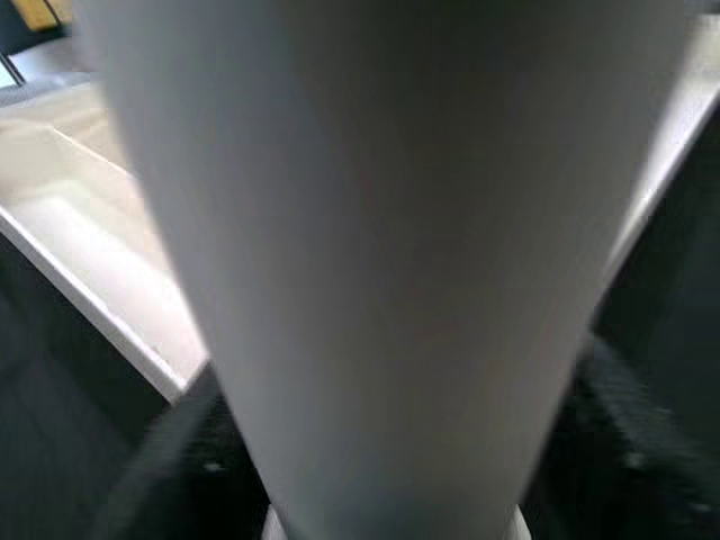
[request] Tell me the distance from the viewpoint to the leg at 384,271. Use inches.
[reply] Looks like 1.7 inches.
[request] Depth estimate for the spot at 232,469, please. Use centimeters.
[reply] Its depth is about 6.2 centimeters.
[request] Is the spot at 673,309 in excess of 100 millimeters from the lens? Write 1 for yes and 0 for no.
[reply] 1
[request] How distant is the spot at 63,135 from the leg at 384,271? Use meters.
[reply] Roughly 0.304 meters.
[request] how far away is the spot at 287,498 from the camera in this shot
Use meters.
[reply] About 0.066 meters from the camera.
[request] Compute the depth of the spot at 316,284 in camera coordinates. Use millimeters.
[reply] Around 46 millimeters.
